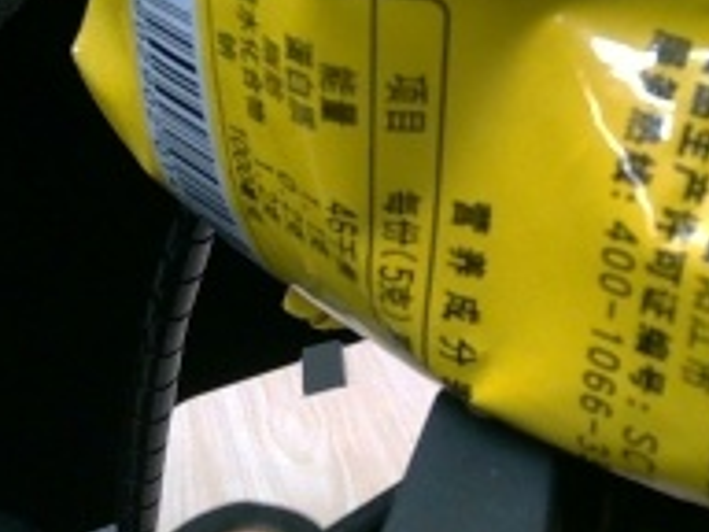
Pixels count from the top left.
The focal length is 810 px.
### Using depth, how far is pixel 548,227 from pixel 522,227?
0.2 cm

### Who's closer to the camera, pixel 548,227 or pixel 182,493?
pixel 548,227

### How far is pixel 504,57 from where the picture was taken?
5.9 cm

